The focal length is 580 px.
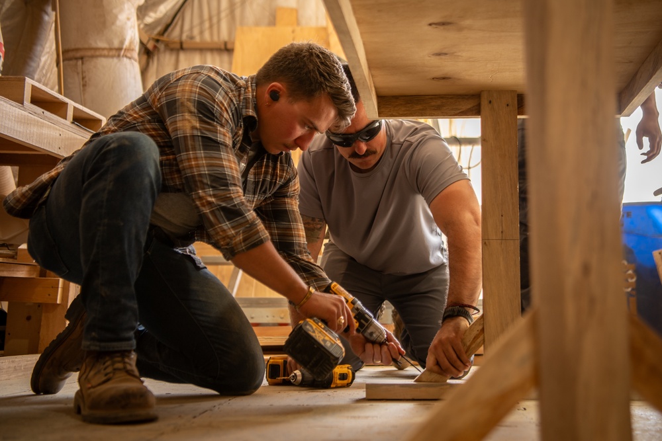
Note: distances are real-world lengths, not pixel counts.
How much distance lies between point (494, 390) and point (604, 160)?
326 millimetres

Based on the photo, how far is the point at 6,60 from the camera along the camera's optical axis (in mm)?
3900

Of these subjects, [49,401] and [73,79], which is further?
[73,79]

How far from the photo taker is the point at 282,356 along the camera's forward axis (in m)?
2.37

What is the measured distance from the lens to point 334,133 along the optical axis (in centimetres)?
245

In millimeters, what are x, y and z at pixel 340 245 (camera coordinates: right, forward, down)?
(50, 3031, 132)

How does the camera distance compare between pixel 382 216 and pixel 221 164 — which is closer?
pixel 221 164

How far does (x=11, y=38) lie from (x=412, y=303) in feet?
10.8

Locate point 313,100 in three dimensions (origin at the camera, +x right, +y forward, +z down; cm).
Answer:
(-6, 184, -38)

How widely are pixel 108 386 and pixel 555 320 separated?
974 mm

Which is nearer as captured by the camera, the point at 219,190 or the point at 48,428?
the point at 48,428

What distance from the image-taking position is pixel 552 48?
704mm

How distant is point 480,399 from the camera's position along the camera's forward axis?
0.77m

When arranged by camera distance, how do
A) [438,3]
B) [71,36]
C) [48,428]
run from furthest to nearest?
[71,36], [438,3], [48,428]

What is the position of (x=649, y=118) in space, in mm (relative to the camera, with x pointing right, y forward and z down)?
(2181, 3945, -698)

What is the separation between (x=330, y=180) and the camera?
2.94m

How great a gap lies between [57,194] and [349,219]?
62.8 inches

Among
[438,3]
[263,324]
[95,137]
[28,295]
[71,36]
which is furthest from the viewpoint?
[263,324]

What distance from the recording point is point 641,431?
1222mm

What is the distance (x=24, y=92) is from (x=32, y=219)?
2.36ft

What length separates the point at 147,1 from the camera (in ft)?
22.3

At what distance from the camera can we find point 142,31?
6.80 m

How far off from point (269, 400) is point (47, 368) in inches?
28.0
